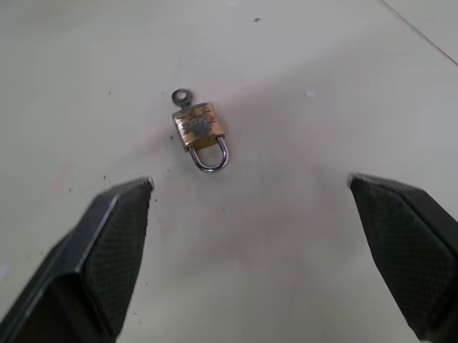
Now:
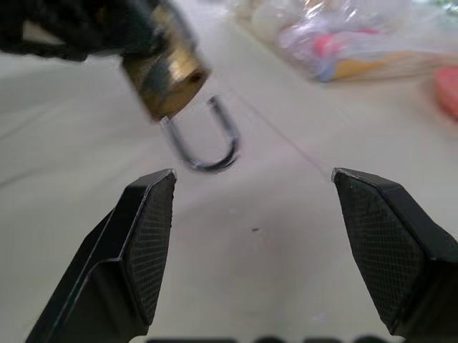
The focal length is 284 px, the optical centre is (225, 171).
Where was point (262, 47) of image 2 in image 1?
out of view
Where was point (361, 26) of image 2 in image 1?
out of view
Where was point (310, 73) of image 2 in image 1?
out of view
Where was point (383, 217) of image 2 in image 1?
on the gripper
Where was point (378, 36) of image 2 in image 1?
out of view
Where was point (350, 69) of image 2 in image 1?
out of view
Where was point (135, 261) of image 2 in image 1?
on the gripper
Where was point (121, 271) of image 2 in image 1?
on the gripper
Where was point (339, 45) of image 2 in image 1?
out of view
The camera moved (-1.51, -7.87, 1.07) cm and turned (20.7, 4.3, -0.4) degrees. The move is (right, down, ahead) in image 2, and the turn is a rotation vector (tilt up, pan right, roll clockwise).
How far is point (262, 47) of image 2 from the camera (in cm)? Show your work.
In image 1: out of view, so can't triangulate
Estimated depth: about 45.6 cm
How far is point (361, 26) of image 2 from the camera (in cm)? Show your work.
In image 1: out of view, so can't triangulate
Estimated depth: about 39.9 cm
